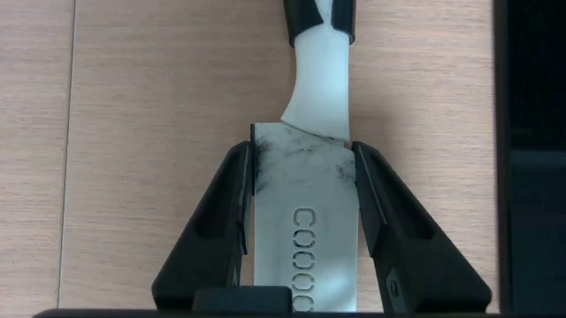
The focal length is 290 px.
Q: how about pixel <470, 220>, is it farther than 90 mm from the camera
Reply YES or NO.
A: YES.
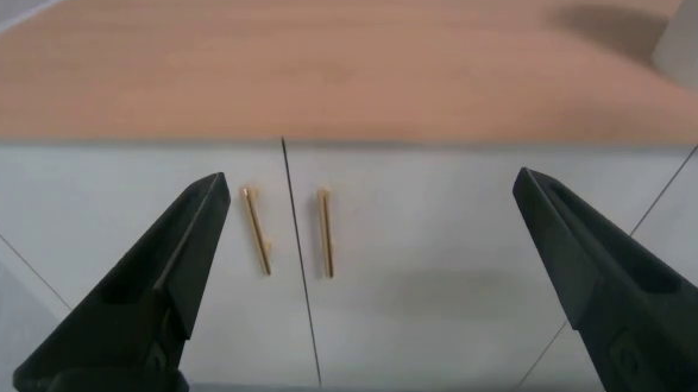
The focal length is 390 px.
Q: how about pixel <208, 17>, is it farther than 1100 mm from the camera
Reply YES or NO.
A: NO.
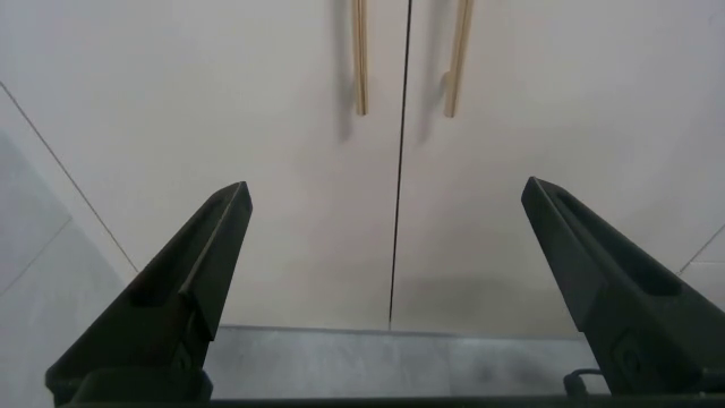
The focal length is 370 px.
Q: how about pixel <185, 99>, is it farther than 880 mm from the camera
Reply YES or NO.
A: NO.
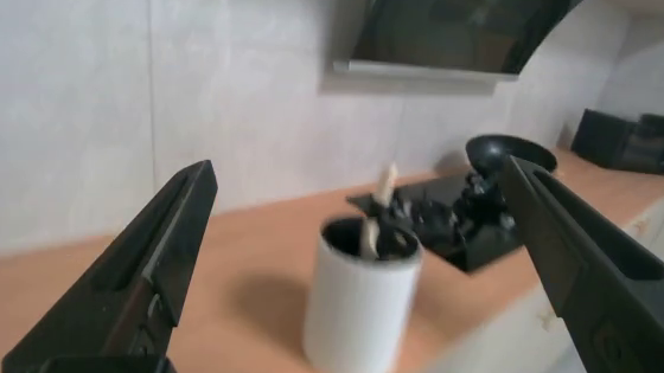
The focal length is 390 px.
Q: how about pixel <223, 251>, is it farther than 600 mm from the camera
Reply YES or NO.
A: YES.
